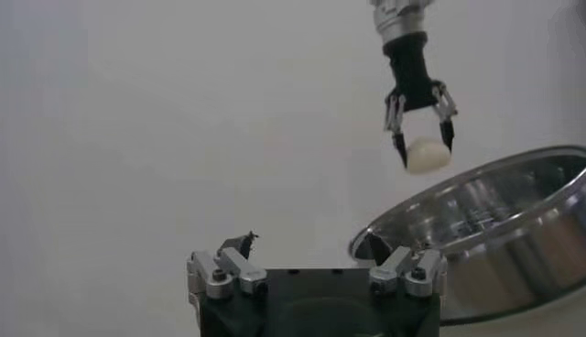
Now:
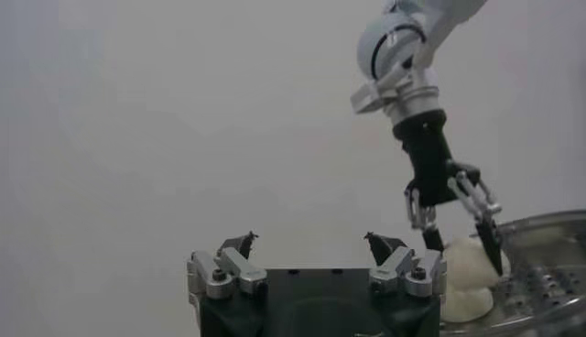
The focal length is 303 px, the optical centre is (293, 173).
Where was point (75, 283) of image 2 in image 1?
[60, 249]
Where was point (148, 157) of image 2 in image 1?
[125, 122]
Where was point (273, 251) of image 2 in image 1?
[256, 210]
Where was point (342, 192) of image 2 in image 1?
[322, 151]
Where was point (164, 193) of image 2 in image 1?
[144, 157]
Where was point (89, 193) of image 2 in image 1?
[66, 160]
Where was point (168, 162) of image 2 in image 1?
[145, 126]
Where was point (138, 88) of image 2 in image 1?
[109, 49]
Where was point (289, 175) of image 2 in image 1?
[269, 135]
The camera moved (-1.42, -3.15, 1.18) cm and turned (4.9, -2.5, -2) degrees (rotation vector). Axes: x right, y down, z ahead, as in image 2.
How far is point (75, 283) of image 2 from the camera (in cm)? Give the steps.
In image 1: (60, 249)
Lens distortion: small
Without the rotation = (60, 249) rotated by (-4.9, 2.5, 2) degrees = (72, 266)
Parallax in y = 266 - 283 = -17 px
Pixels from centre = 266 - 173 = 93 px
Depth = (focal length * move down - pixels from centre * move ahead) / parallax = (303 * (-3.15) - 93 * 1.18) / (-17) = (-954.45 - 109.74) / (-17) = -1064.19 / (-17) = 62.6 cm
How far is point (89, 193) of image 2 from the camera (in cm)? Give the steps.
In image 1: (66, 160)
Lens distortion: small
Without the rotation = (66, 160) rotated by (-4.9, 2.5, 2) degrees = (86, 178)
Parallax in y = 178 - 193 = -15 px
Pixels from centre = 178 - 173 = 5 px
Depth = (focal length * move down - pixels from centre * move ahead) / parallax = (303 * (-3.15) - 5 * 1.18) / (-15) = (-954.45 - 5.9) / (-15) = -960.35 / (-15) = 64.0 cm
